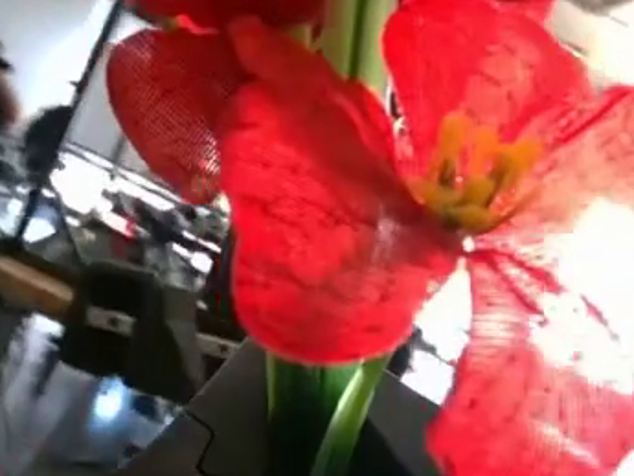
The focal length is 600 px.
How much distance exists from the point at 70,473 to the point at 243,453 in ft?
7.47

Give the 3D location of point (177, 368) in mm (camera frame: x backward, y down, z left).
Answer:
(-306, 69, 74)

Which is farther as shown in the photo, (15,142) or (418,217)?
(15,142)

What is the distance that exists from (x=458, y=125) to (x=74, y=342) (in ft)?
0.95

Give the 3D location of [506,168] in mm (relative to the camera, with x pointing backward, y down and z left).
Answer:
(-71, -8, -21)

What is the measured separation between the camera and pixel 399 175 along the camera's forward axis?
72 mm

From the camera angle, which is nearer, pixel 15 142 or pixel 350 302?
pixel 350 302

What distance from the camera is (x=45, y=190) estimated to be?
1.76 m

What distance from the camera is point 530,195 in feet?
0.23

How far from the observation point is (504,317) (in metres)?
0.07

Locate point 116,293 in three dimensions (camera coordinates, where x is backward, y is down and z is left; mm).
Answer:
(-310, 30, 108)

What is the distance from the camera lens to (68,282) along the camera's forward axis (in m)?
1.55

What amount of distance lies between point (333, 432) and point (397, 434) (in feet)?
0.05

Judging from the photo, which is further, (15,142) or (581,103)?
(15,142)

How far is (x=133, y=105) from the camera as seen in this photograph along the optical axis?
7.9 cm

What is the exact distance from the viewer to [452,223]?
7.2 cm

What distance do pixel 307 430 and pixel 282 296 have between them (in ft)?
0.08

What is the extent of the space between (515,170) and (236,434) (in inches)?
1.73

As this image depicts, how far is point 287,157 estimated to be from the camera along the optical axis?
0.07m

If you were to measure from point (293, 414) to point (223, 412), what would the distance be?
14 millimetres

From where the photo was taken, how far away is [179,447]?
62 millimetres
